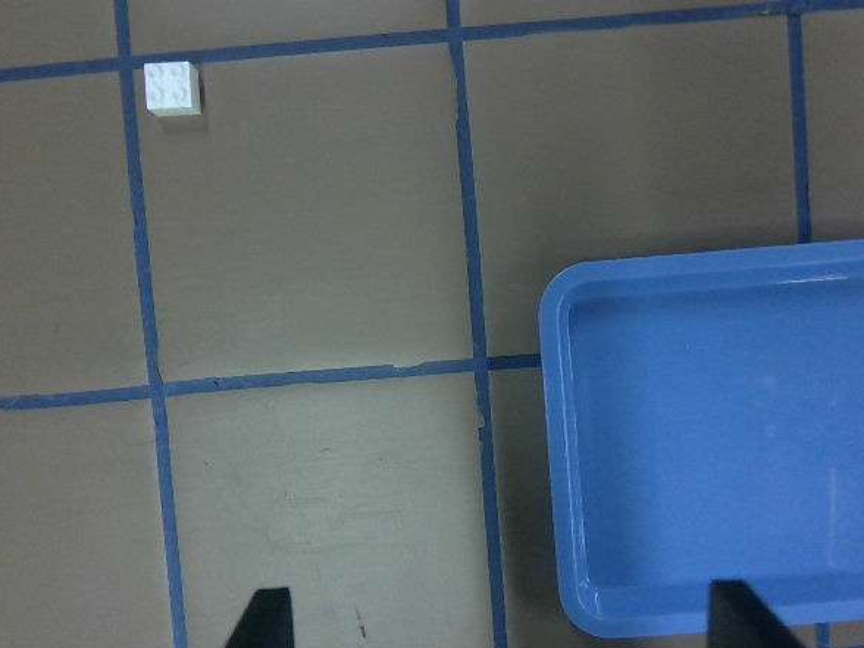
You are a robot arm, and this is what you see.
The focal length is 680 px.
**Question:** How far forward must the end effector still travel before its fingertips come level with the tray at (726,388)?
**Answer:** 0.343 meters.

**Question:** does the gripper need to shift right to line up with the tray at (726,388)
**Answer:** Yes.

